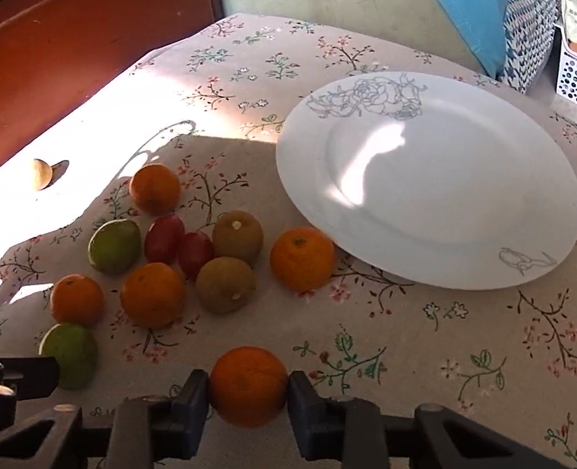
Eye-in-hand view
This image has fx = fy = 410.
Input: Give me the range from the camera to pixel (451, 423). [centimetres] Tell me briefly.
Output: Close to 7.7 cm.
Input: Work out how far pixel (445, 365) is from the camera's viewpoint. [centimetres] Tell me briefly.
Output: 17.6 cm, roughly.
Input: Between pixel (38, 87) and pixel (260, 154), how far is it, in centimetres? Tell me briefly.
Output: Estimated: 23.0 cm.
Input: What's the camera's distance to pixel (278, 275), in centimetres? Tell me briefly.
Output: Looks like 20.0 cm.
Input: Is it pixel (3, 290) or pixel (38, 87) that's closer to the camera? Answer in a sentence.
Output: Pixel (3, 290) is closest.
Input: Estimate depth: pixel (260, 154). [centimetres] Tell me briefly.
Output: Roughly 27.8 cm from the viewpoint.
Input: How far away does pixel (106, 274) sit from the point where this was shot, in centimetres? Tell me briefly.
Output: Approximately 22.1 cm.
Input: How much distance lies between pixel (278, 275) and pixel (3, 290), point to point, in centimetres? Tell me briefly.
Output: ~17.9 cm
